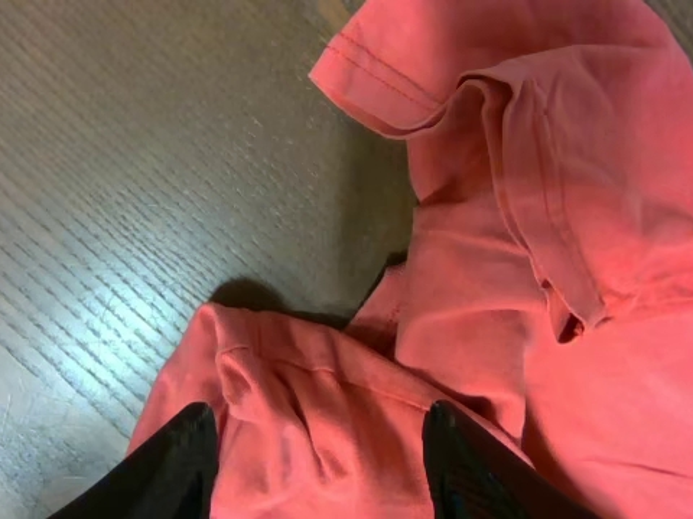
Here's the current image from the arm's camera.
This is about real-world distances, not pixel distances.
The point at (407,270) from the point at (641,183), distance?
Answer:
Approx. 9.2 cm.
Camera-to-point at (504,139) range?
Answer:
Approx. 15.4 cm.
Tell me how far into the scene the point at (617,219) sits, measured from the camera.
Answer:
Approx. 17.2 cm.
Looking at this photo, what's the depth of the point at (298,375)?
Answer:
Approx. 17.2 cm.
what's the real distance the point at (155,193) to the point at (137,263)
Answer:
Approx. 2.9 cm.
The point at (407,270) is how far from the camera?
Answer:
Approx. 18.0 cm.
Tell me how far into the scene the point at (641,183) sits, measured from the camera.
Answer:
Approx. 17.8 cm.
